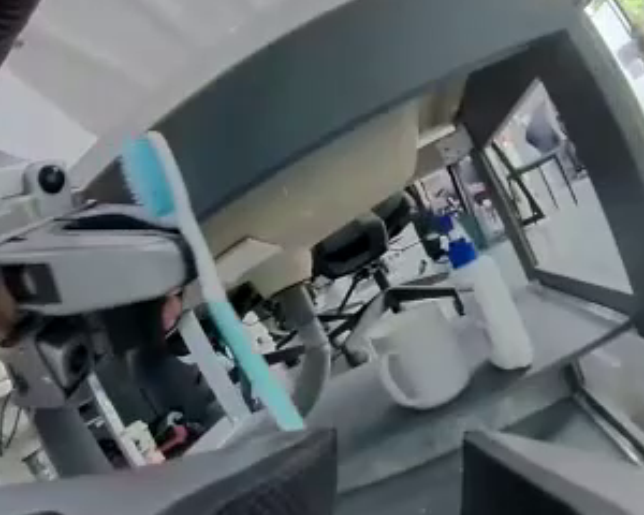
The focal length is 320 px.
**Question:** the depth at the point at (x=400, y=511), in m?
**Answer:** roughly 0.493 m

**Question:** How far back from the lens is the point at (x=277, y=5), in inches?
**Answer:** roughly 8.1 in

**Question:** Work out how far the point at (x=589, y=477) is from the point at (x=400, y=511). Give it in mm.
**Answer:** roughly 617 mm

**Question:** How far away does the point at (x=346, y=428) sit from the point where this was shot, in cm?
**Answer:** roughly 36.0 cm

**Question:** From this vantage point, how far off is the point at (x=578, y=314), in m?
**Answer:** roughly 0.283 m

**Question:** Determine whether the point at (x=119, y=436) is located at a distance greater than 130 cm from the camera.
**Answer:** no

